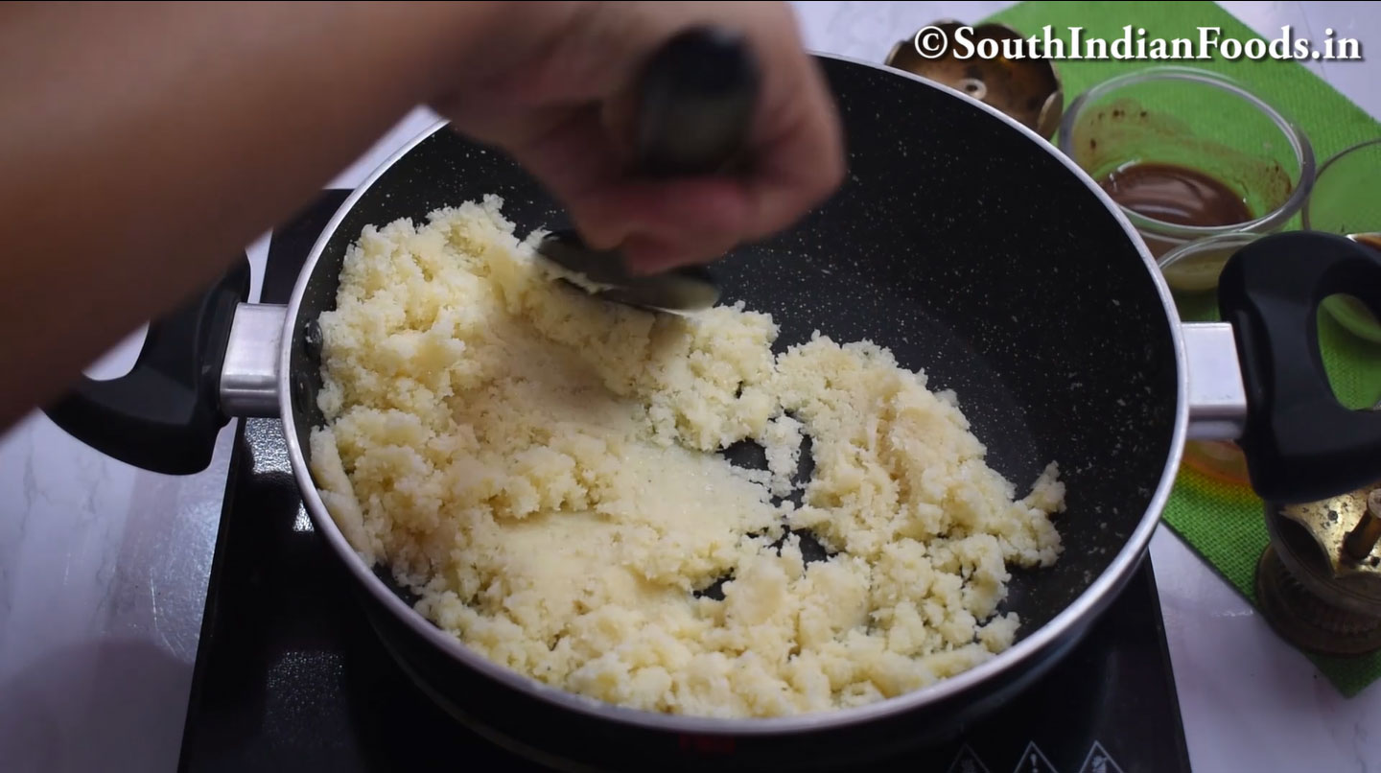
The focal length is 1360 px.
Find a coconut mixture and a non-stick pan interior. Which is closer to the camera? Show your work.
Coconut mixture: pixel (643, 496), depth: about 38.2 cm
Non-stick pan interior: pixel (920, 292), depth: about 44.9 cm
Depths: 38.2 < 44.9
Closer to the camera: coconut mixture
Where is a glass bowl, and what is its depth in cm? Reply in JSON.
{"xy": [1188, 154], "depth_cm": 48.8}
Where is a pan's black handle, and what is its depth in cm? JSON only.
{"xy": [162, 386], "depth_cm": 34.2}
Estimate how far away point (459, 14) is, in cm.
26.6
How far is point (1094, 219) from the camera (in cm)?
39.5
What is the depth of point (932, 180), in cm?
44.1
